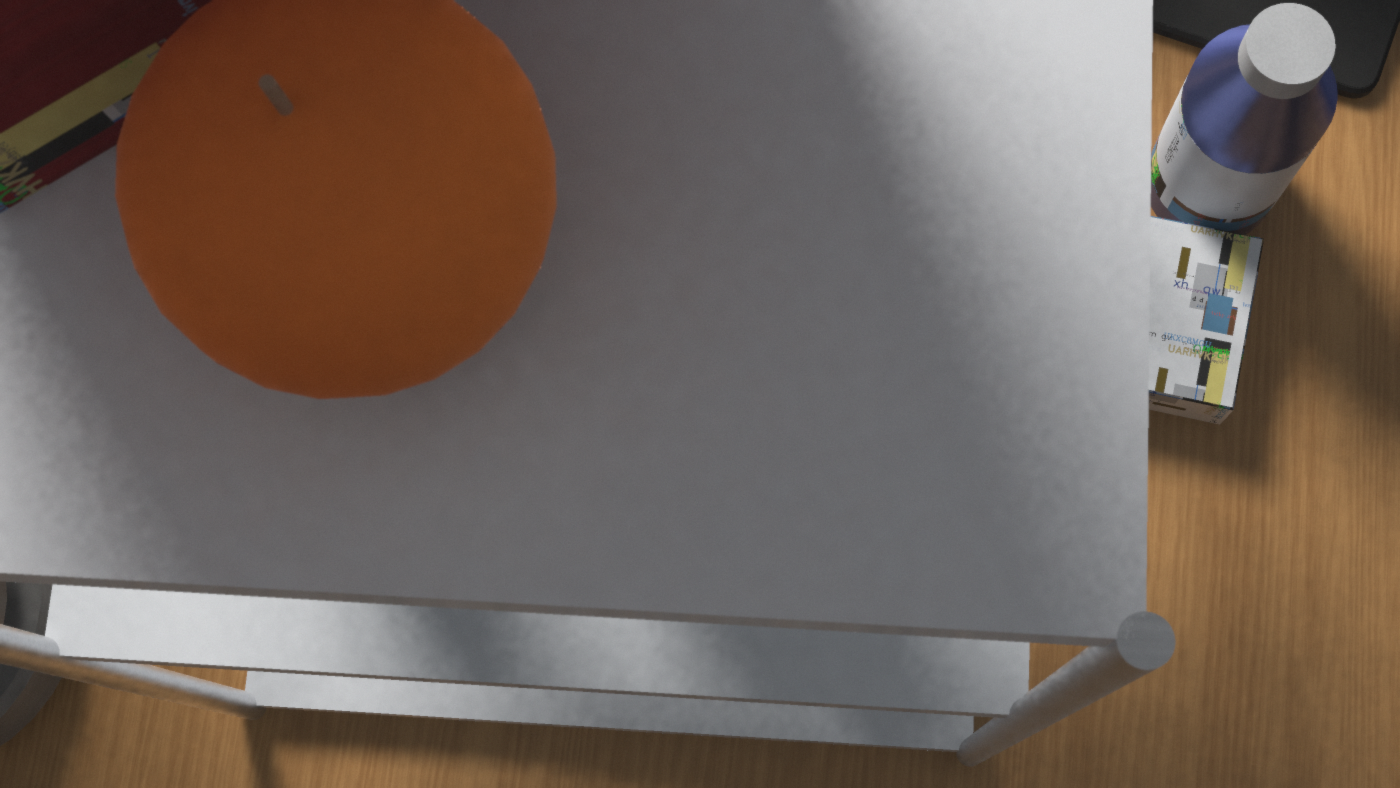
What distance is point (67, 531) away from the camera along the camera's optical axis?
347 mm

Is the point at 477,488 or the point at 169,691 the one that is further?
the point at 169,691

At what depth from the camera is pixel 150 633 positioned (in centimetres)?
54.0

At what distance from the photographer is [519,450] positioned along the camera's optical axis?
346 millimetres

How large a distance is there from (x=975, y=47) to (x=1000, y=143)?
2.0cm

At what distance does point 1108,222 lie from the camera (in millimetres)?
349

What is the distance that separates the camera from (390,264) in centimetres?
29.3

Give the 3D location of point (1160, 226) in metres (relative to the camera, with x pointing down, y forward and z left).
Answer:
(-0.066, 0.738, -0.183)

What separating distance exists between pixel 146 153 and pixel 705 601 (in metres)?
0.124

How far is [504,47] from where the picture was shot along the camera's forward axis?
320 mm

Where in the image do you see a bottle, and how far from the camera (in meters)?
(1245, 120), 0.660 meters

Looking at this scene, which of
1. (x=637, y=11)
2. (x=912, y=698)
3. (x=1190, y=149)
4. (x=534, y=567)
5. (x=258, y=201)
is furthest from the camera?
(x=1190, y=149)

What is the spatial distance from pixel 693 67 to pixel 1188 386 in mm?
412

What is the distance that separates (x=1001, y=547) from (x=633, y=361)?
76mm

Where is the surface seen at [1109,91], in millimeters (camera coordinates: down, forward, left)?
(-58, 355, -78)

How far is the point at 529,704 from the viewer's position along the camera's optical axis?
0.722 m

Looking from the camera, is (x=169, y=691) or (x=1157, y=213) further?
(x=1157, y=213)

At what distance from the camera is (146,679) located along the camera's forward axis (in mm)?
610
